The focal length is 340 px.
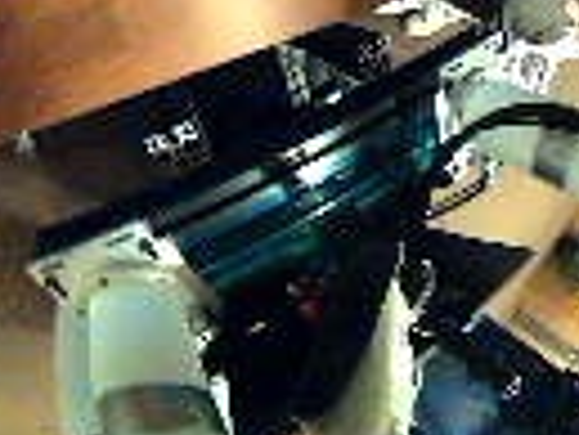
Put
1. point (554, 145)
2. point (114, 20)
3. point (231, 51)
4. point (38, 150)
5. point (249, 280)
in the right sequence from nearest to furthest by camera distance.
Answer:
point (114, 20)
point (231, 51)
point (554, 145)
point (249, 280)
point (38, 150)

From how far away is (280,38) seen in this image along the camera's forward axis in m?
0.200

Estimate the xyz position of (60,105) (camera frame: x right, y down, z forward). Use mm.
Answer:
(-137, -50, 178)

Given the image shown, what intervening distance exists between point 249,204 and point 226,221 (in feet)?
0.092

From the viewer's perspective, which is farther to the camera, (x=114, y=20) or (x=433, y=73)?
(x=433, y=73)

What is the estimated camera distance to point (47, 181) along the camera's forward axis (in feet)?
3.056

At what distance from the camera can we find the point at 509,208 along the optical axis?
238.9 cm

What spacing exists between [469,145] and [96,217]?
0.425 meters

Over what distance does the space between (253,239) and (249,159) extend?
0.091 metres

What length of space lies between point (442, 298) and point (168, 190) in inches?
11.99

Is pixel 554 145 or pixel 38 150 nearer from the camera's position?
pixel 554 145

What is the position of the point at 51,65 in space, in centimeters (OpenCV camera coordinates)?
(-13.8, -6.8, 16.1)

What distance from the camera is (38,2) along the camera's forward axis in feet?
0.444

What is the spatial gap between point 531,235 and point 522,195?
35.81 inches

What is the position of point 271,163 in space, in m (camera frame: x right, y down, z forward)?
(-0.017, -0.049, 0.328)

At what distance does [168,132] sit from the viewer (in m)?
0.317

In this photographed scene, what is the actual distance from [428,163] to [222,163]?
10.33 inches

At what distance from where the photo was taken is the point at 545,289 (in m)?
3.821

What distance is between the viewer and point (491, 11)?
0.576 m

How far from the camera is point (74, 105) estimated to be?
0.181 metres

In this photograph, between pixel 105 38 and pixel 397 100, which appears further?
pixel 397 100

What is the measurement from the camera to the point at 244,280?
411 millimetres

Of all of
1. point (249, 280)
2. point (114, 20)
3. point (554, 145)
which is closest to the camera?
point (114, 20)
